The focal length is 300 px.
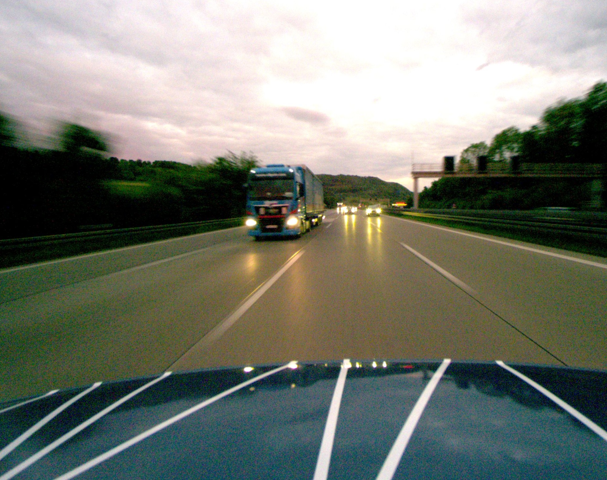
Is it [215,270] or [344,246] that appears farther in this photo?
[344,246]

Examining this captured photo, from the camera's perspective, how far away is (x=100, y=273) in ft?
30.1

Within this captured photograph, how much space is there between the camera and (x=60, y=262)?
11531 mm

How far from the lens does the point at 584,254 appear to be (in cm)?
765

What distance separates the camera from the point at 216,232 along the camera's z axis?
2201 centimetres

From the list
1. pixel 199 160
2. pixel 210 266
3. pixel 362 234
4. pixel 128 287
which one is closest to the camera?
pixel 128 287

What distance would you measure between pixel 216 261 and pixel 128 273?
232cm

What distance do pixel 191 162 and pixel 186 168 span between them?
2.53 meters

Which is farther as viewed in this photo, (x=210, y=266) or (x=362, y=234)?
(x=362, y=234)

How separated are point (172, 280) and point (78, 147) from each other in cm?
1401

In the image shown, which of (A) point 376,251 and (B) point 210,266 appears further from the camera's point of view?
(A) point 376,251

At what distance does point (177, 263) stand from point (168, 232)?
9477 mm

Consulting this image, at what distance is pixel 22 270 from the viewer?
10.3 metres

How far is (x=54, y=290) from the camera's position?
7.51 m

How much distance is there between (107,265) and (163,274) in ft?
10.1

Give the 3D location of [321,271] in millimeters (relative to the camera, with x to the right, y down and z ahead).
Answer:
(510, 798, 7815)

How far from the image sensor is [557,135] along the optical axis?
1795 inches

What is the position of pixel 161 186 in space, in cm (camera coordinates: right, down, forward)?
(-1234, -492, 2840)

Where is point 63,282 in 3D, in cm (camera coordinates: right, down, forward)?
(-564, 95, 824)

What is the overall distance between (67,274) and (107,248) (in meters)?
4.99

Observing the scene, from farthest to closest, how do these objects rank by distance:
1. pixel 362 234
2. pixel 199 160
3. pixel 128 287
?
pixel 199 160
pixel 362 234
pixel 128 287

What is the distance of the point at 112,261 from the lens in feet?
36.9

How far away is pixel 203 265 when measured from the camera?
9.59m
